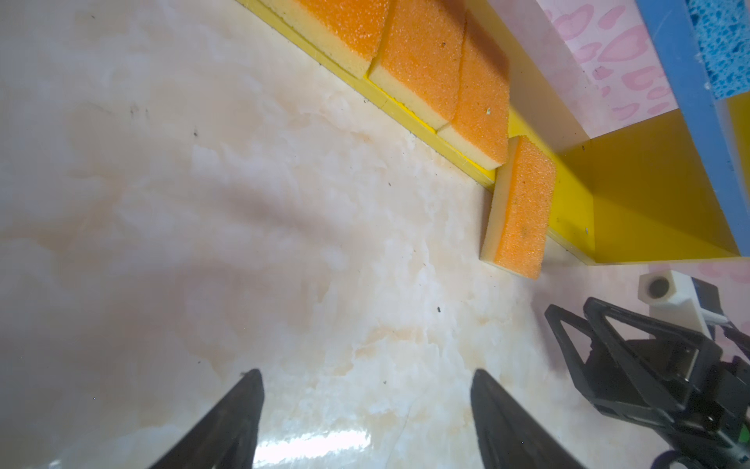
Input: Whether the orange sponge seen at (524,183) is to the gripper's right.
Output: yes
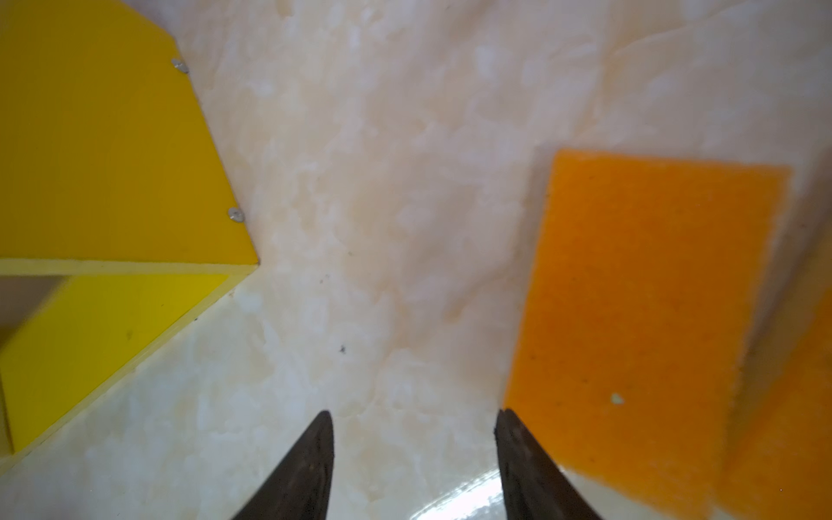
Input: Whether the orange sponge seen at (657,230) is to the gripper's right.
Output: yes
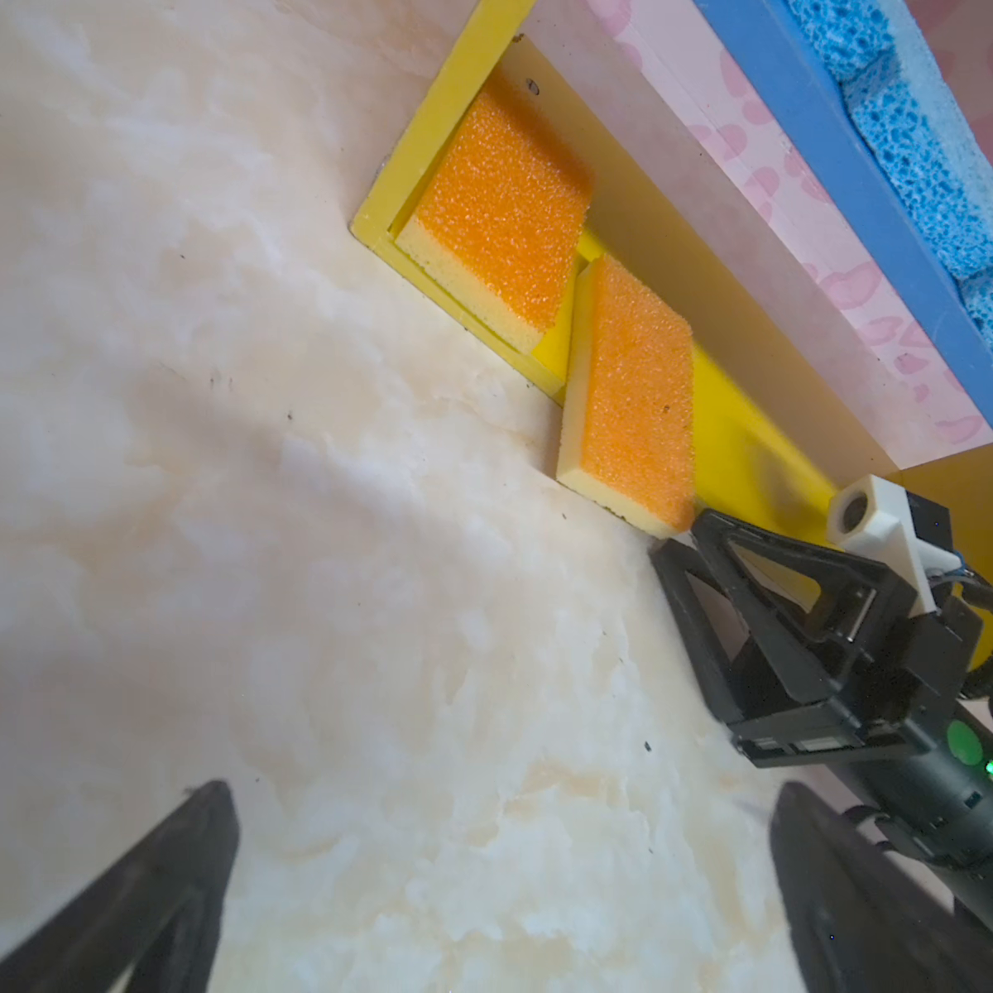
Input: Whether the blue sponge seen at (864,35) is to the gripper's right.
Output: yes
